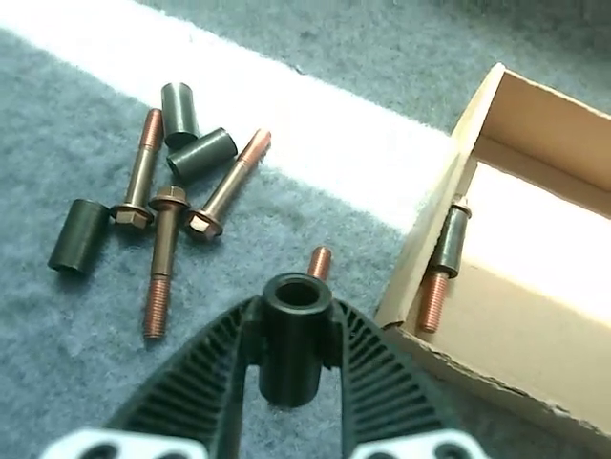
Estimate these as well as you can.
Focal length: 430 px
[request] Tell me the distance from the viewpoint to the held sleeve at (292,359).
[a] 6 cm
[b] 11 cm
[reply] b
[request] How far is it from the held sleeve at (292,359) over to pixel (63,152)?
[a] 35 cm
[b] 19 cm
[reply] b
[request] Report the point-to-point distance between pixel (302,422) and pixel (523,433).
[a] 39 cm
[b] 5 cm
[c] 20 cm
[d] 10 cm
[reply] d
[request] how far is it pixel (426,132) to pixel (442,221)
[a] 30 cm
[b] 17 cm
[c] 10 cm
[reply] c
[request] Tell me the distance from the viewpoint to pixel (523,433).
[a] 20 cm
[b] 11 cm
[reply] a
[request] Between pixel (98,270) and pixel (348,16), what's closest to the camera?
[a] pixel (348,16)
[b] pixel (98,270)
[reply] b
